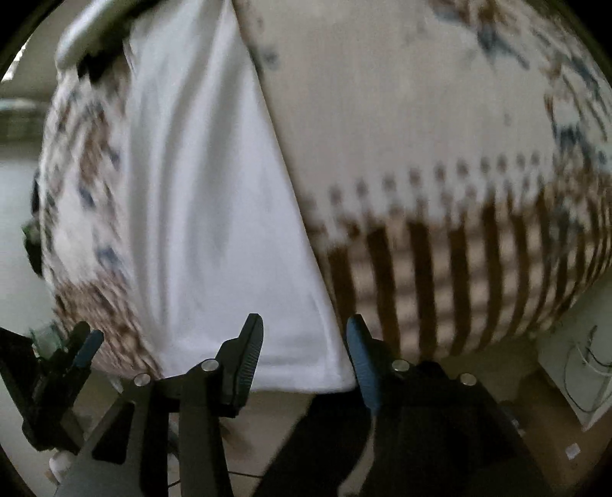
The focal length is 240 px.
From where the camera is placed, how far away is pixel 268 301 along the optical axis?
206mm

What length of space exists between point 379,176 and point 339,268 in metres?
0.082

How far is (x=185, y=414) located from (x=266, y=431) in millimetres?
855

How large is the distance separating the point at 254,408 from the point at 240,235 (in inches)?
27.40

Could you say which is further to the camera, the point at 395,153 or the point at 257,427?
the point at 257,427

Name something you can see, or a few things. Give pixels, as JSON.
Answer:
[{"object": "striped cloth", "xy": [451, 275]}]

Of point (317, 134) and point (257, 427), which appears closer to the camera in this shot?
point (317, 134)

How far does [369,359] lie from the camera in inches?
3.24

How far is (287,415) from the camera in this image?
616 mm

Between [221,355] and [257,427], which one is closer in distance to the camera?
[221,355]

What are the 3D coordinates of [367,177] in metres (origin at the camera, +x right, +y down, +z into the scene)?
(0.048, -0.062, 0.170)

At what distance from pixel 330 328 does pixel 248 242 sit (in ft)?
0.344

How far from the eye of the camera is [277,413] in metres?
0.628

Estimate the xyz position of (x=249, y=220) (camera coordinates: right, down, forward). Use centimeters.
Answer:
(-5.1, -3.3, 20.4)

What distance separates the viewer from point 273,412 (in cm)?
63.0

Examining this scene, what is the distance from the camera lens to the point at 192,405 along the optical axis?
55mm

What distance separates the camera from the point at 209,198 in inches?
8.29

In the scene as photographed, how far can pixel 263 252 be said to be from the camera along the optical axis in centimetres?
20.4
